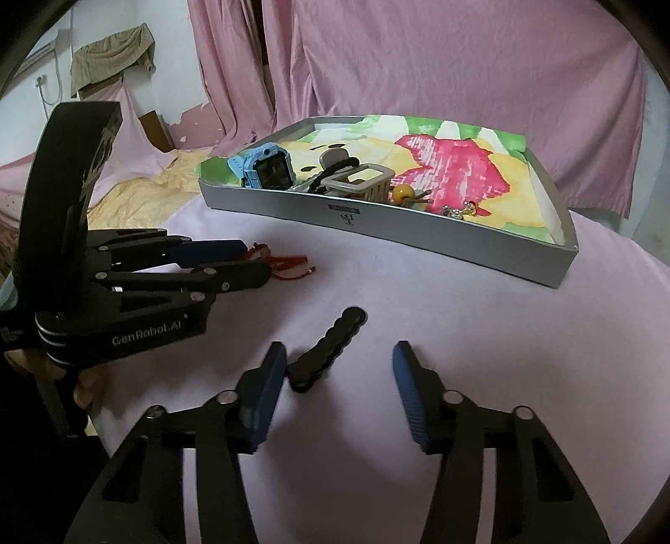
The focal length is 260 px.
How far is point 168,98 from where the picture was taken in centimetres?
142.2

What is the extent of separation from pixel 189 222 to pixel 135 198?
1.434 metres

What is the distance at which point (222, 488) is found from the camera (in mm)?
39

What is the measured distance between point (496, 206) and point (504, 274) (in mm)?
86

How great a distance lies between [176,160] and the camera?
160.9 centimetres

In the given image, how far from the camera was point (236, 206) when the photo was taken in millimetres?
227

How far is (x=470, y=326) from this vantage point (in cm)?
12.8

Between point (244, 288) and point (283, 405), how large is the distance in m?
0.074

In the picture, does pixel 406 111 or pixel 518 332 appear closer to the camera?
pixel 518 332

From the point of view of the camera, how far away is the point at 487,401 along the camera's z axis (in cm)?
10.0

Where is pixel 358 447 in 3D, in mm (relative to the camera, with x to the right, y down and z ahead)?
(9, 73, 97)

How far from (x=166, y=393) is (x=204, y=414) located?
0.087 m

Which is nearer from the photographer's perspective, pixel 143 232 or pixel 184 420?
pixel 184 420

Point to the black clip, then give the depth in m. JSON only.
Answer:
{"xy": [329, 347], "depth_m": 0.127}

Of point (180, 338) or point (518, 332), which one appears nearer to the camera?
point (180, 338)

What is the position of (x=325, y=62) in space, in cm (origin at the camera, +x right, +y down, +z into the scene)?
(-4.2, -81.3, 69.7)

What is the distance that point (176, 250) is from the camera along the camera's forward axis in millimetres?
146

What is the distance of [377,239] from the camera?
0.182 metres
